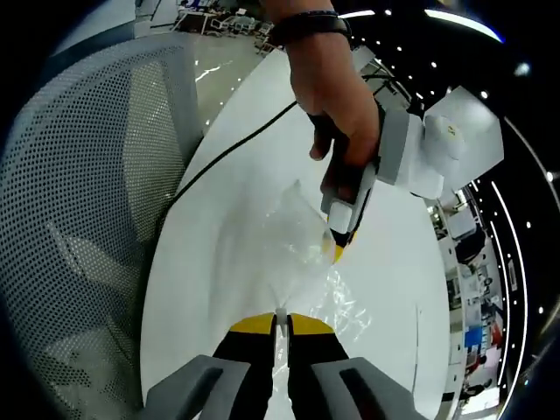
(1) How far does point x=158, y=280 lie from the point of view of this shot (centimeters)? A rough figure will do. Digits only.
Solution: 14
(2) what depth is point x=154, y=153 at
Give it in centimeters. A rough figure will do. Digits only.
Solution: 17
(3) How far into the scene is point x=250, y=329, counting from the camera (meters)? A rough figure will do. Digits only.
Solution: 0.08
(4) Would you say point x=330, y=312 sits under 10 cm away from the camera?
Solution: no
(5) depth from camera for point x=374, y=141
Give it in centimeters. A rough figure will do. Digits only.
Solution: 12
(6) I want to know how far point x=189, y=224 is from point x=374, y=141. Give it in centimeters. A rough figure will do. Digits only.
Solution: 19
